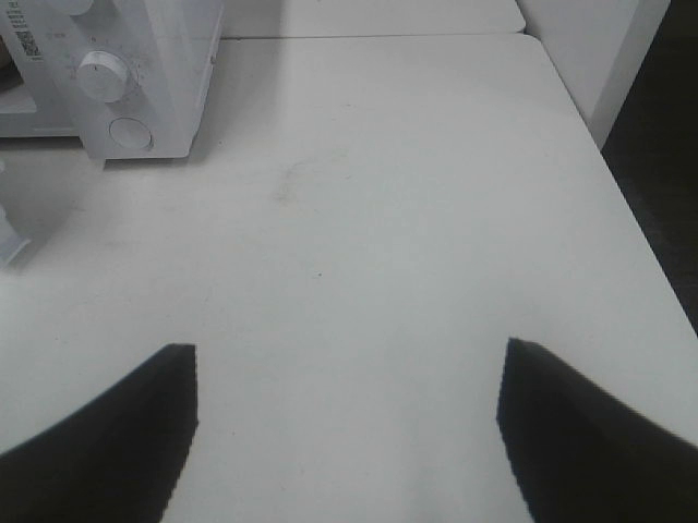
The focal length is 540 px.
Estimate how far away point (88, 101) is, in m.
0.463
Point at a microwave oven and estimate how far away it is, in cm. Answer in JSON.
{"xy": [165, 98], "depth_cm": 46.4}
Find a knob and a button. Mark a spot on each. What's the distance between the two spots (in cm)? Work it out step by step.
Knob: at (105, 74), depth ≈ 42.6 cm
Button: at (132, 133), depth ≈ 48.9 cm
Offset across the image ≈ 3.4 cm
Depth offset = 48.9 − 42.6 = 6.3 cm
Distance = √(offset across the image² + depth offset²) = √(3.4² + 6.3²) = 7.2 cm
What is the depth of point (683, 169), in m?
1.542
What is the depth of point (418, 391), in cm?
37.8
